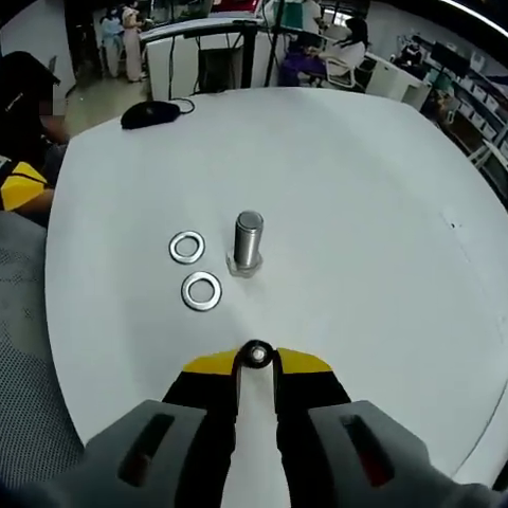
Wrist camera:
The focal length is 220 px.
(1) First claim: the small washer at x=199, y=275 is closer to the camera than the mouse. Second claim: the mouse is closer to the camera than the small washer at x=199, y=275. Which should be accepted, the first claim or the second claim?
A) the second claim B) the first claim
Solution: B) the first claim
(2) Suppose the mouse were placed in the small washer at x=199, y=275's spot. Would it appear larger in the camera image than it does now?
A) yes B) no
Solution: A) yes
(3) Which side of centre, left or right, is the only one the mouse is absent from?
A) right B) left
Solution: A) right
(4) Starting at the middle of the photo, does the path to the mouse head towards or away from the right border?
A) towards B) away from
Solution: B) away from
